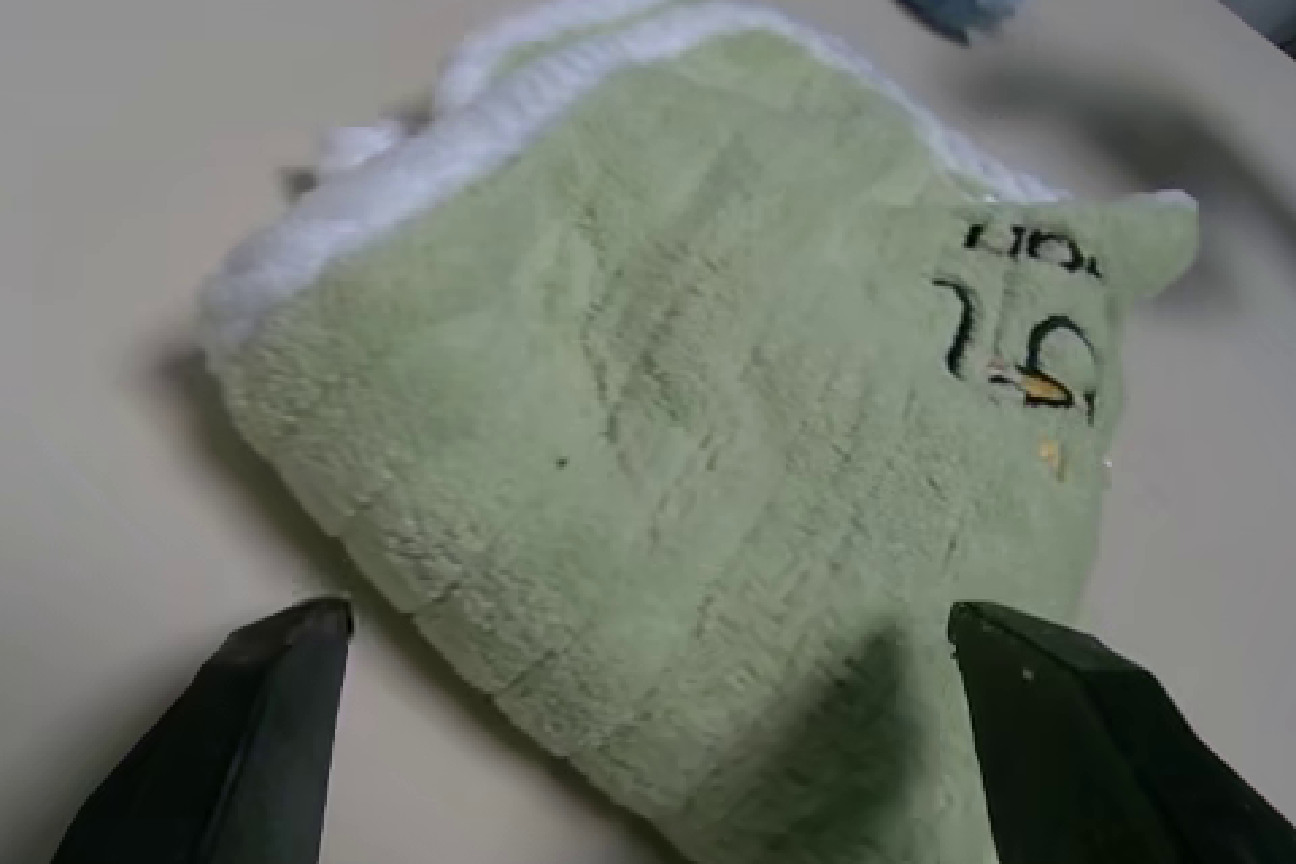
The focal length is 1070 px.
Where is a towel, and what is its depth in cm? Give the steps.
Position in the image: (679, 368)
Endpoints: (262, 231), (1075, 602)
Apparent span = √((1075 − 262)² + (602 − 231)²) = 894 px
Real span ≈ 12.5 cm
Depth = focal length × real span / apparent span = 1070 × 12.5 / 894 = 15.0 cm
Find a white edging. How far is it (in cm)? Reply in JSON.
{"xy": [463, 144], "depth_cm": 15.6}
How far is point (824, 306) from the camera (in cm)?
16.3
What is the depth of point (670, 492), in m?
0.140
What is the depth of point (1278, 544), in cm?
27.7
